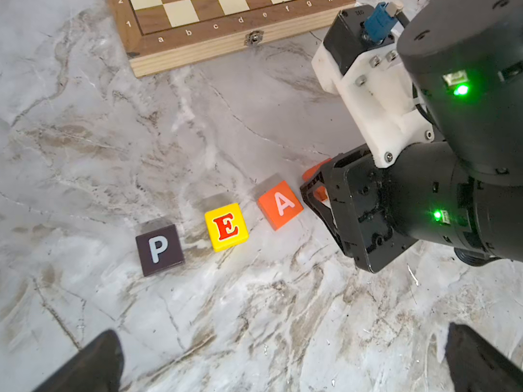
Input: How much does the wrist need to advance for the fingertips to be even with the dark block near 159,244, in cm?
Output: 13.3 centimetres more.
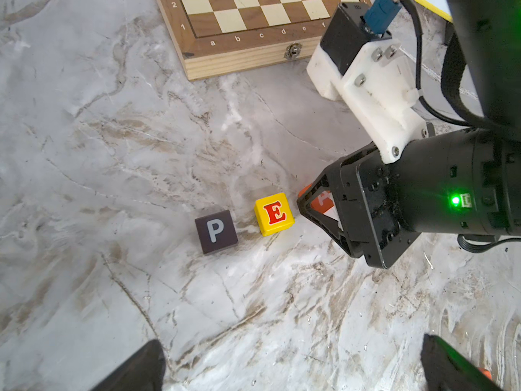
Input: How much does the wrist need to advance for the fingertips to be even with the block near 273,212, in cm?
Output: 13.9 centimetres more.
